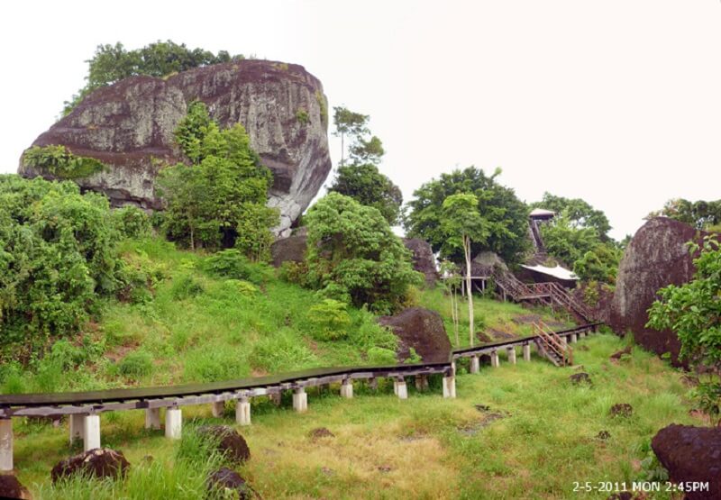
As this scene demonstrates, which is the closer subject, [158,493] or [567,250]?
[158,493]

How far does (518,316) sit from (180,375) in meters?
21.0

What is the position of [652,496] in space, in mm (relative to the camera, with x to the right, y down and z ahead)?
(3542, 3000, 6355)

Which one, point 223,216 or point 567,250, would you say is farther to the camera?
point 567,250

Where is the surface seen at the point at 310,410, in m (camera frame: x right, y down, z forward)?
(-1.16, 3.72, 12.14)

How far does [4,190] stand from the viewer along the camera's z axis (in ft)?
55.7

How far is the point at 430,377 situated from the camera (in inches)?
632

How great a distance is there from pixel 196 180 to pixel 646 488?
22.4m

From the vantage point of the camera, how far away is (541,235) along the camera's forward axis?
45281 mm

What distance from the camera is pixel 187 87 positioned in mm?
31438

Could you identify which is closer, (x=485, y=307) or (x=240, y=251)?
(x=240, y=251)

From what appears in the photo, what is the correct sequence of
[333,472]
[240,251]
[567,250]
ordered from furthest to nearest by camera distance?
[567,250] > [240,251] > [333,472]

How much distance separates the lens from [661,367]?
18.0 meters

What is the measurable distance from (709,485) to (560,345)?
14.8 meters

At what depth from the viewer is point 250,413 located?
432 inches

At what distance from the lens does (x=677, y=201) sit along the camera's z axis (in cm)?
2770

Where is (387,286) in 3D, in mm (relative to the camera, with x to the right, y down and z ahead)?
(1094, 1483, 21516)

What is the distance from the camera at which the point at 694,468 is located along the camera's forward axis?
19.2 feet

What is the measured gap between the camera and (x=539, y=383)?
15.7 meters

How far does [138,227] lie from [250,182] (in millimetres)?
6201

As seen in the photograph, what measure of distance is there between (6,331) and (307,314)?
9551 mm

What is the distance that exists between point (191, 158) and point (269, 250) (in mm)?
7397

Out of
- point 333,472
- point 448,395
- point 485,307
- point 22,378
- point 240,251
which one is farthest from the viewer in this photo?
point 485,307
